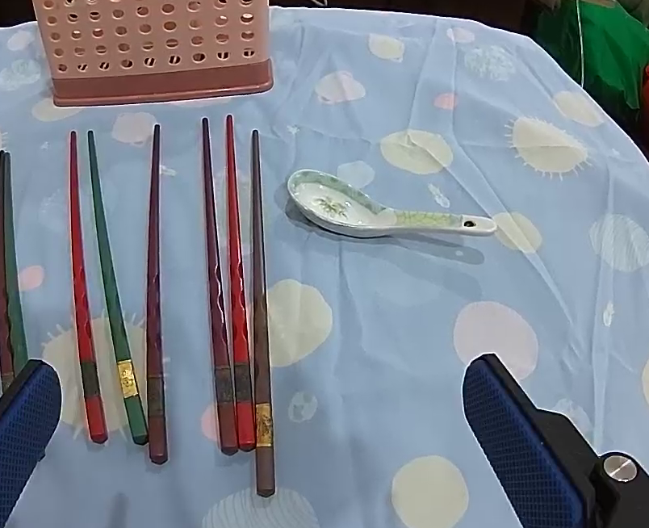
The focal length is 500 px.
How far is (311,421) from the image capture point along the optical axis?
20.7 centimetres

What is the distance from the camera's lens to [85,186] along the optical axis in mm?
292

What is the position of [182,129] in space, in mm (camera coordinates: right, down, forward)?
(-100, -95, 337)

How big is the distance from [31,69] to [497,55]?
1.470ft

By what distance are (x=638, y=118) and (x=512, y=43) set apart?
65.5 centimetres

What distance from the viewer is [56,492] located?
6.76 inches

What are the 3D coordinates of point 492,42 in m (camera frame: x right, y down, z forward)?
(0.174, -0.216, 0.446)

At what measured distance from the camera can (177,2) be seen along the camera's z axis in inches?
12.18

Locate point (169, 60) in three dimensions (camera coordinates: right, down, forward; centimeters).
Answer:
(-11.4, -15.4, 34.2)

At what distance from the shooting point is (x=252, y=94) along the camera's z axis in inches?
14.68

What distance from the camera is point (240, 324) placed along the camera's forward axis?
23.4 centimetres

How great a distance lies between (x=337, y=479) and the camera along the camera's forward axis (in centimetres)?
19.1

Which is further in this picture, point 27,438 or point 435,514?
point 435,514

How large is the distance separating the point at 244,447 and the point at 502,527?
0.115 m

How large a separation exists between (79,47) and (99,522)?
0.328 metres

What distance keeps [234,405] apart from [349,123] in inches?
8.80

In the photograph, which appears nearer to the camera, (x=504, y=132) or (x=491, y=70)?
(x=504, y=132)

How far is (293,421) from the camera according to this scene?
8.13 inches

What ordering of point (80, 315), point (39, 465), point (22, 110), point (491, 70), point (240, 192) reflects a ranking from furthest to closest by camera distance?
point (491, 70) → point (22, 110) → point (240, 192) → point (80, 315) → point (39, 465)

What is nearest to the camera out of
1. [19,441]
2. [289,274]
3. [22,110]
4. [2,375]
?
[19,441]

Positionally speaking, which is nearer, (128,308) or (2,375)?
(2,375)

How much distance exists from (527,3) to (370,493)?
938mm

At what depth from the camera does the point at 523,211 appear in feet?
0.989
